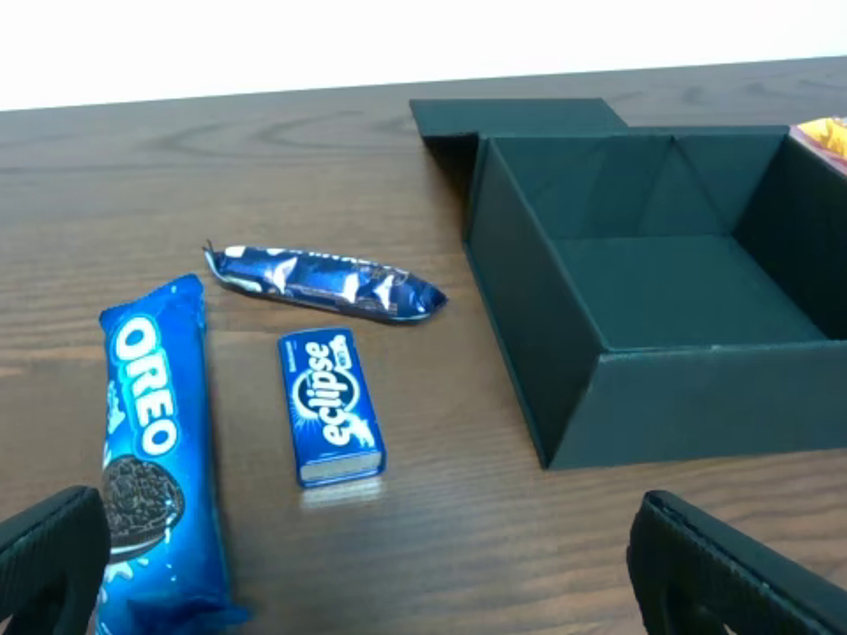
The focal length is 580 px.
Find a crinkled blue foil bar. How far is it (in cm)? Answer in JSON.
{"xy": [323, 281], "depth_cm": 32.7}
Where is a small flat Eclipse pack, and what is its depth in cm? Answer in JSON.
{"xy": [330, 406], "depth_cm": 26.2}
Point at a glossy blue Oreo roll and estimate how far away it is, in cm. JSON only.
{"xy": [156, 463], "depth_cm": 21.8}
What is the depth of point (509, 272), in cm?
31.0
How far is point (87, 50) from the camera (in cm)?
52.6
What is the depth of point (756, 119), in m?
0.56
